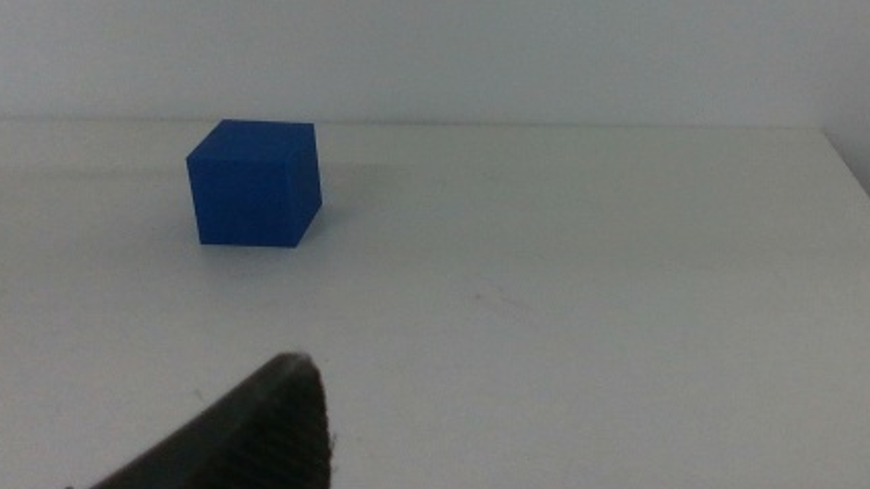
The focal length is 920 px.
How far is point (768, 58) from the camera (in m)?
0.647
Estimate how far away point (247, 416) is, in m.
0.095
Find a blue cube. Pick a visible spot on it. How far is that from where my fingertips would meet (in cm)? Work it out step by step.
Where the fingertips would meet: at (606, 423), depth ≈ 11.9 cm
Blue cube: at (257, 183), depth ≈ 48.1 cm
Forward = object depth − fingertip depth = 48.1 − 11.9 = 36.2 cm
Right of the fingertips ≈ -15.8 cm
Down from the fingertips ≈ -2.7 cm
Straight-line distance = √(forward² + right² + down²) = √(36.2² + (-15.8)² + (-2.7)²) = 39.6 cm
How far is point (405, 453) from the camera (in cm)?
35.7
